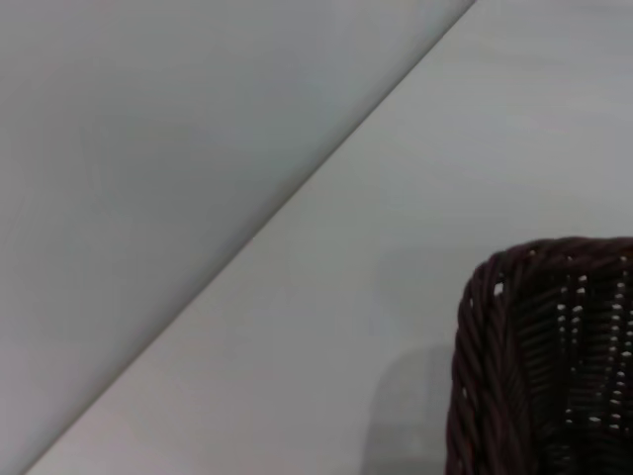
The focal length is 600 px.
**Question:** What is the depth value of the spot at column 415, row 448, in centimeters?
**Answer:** 28.5 cm

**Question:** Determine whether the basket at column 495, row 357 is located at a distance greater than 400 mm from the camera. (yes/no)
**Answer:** no

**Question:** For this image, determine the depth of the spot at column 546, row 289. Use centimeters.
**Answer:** 22.7 cm

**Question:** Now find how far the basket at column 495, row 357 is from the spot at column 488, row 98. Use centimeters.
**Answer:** 30.4 cm

